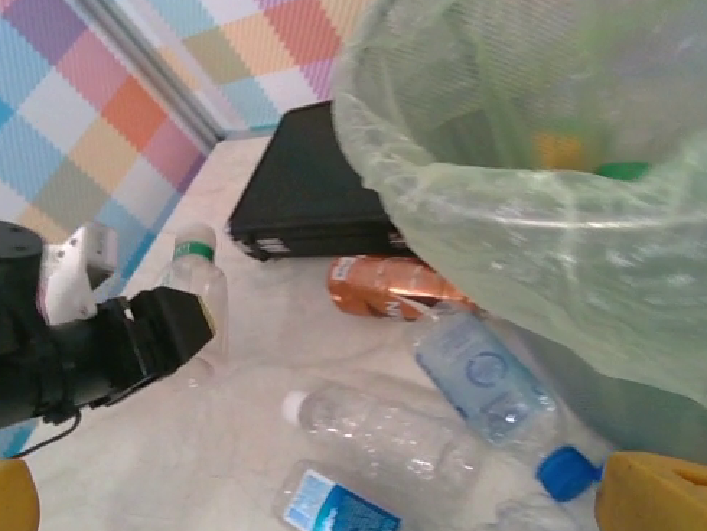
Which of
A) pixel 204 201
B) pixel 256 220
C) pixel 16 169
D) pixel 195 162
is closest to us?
pixel 256 220

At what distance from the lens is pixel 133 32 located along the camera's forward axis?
2.712ft

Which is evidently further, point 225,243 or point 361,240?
point 225,243

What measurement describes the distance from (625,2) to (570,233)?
0.257 m

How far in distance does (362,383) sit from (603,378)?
0.864 feet

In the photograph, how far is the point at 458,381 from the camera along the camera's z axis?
1.324 feet

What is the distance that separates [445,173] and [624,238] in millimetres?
60

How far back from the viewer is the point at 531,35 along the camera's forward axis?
0.349 m

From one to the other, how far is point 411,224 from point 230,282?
52.9cm

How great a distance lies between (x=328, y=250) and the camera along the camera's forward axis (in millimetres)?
603

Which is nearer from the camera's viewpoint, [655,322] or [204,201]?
[655,322]

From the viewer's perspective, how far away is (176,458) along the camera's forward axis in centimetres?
56.2

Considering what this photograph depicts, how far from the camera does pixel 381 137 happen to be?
22.3 cm

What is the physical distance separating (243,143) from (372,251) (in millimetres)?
411

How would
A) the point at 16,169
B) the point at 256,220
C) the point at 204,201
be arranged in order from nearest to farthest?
1. the point at 256,220
2. the point at 16,169
3. the point at 204,201

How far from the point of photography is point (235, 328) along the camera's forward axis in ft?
2.087

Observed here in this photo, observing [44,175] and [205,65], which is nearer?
[44,175]

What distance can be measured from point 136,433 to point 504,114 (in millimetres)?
504

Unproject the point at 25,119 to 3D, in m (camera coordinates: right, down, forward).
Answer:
(-0.446, -0.200, 0.735)

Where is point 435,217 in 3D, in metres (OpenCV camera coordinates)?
(0.025, -0.015, 0.182)

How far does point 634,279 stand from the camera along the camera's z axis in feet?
0.481

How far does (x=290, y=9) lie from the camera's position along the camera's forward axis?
2.293 feet

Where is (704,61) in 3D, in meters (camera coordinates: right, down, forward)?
(0.211, -0.123, 0.360)
